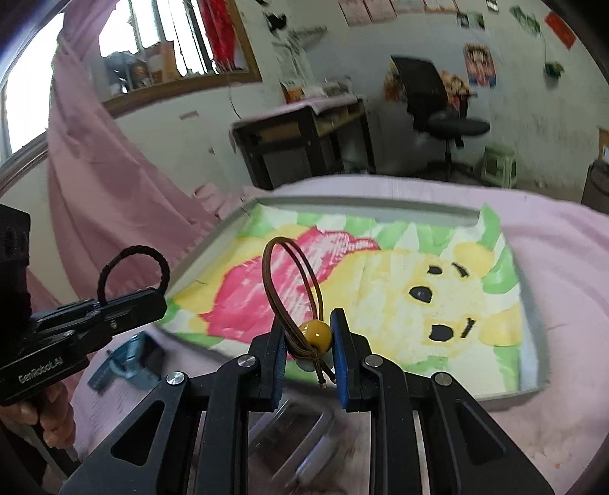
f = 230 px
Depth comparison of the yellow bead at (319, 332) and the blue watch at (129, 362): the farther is the blue watch.
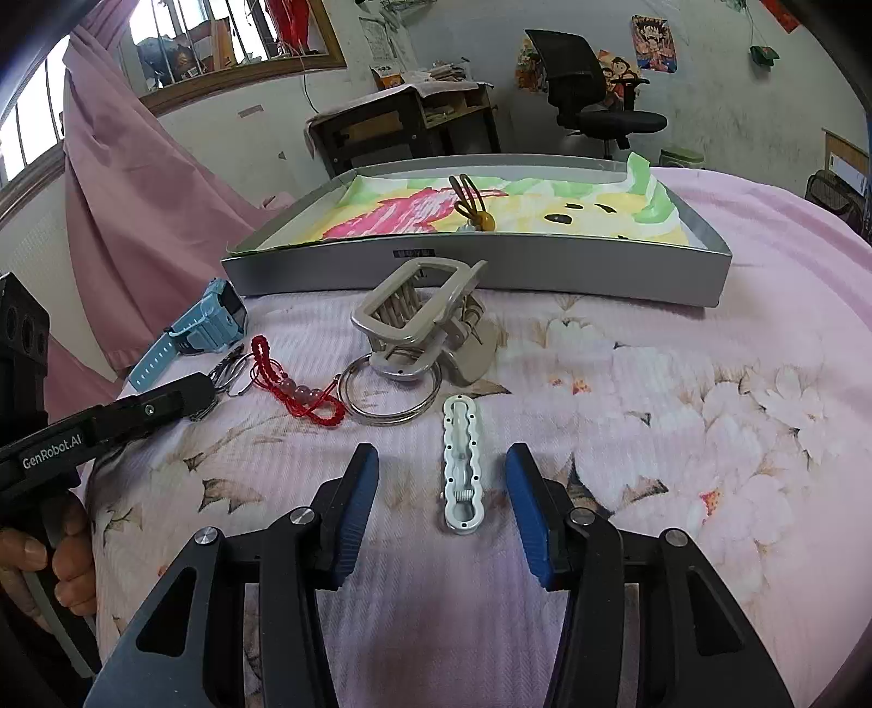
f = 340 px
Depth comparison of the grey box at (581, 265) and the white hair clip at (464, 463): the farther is the grey box.
